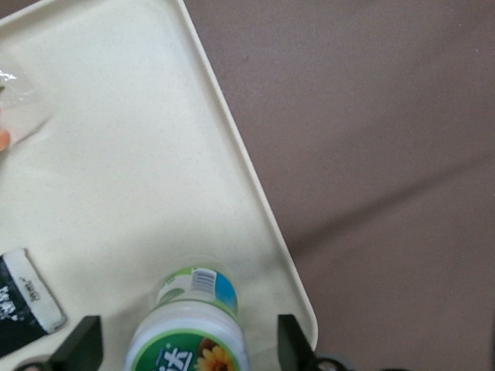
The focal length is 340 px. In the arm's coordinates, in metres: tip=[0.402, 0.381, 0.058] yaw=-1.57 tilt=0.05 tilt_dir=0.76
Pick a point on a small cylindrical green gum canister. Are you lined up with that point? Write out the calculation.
Small cylindrical green gum canister: pixel (189, 350)
Going straight down, the gripper lands at: (192, 322)
Gap right in the image ≈ 0.000 m
Gap up in the image ≈ -0.005 m
Image right, in the arm's axes = (cos(yaw), sin(yaw)) = (cos(-1.57), sin(-1.57)) = (0.001, -1.000)
Image up, in the arm's axes = (-sin(yaw), cos(yaw)) = (1.000, 0.001)
Move = gap right × image right + gap up × image up = 0.000 × (0.001, -1.000) + (-0.005) × (1.000, 0.001) = (-0.005, 0.000) m
Goal = tip + move = (0.402, 0.381) + (-0.005, 0.000) = (0.397, 0.381) m
Length of the move = √((-0.005)² + 0.000²) = 0.005 m
Lined up (within 0.02 m)? 0.005 < 0.02, so yes
